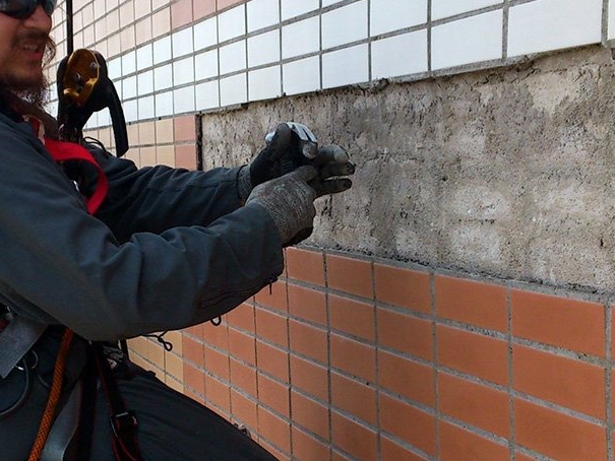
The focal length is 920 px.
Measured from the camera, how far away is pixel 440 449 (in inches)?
87.5

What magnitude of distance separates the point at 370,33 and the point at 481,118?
1.67 feet

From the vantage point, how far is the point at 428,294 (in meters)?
2.24

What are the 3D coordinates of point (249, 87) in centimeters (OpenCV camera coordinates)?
(-20, -49, 316)

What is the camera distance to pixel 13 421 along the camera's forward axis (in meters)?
2.09

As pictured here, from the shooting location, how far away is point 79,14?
564cm

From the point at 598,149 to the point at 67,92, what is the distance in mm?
1697

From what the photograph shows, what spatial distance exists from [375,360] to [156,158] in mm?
2055

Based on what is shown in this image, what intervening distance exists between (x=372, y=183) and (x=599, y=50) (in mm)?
863

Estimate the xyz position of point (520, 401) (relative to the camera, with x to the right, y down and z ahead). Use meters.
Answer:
(0.45, 0.36, 1.95)

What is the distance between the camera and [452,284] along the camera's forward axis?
2.15 metres

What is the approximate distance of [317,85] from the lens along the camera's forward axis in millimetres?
2707

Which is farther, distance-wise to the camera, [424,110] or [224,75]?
[224,75]

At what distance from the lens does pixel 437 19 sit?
2157 mm

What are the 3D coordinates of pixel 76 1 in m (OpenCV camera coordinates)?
(-1.43, -1.42, 5.65)

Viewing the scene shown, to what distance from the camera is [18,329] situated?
6.83 feet

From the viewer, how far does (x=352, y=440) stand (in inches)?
104

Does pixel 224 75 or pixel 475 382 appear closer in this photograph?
pixel 475 382

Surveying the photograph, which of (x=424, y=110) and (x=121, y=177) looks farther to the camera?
(x=121, y=177)

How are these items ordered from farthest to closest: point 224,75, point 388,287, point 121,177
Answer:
point 224,75 → point 121,177 → point 388,287

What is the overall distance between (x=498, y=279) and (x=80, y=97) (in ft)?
4.83

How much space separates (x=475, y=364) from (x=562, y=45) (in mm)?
718

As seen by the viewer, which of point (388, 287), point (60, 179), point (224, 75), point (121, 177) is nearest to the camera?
point (60, 179)
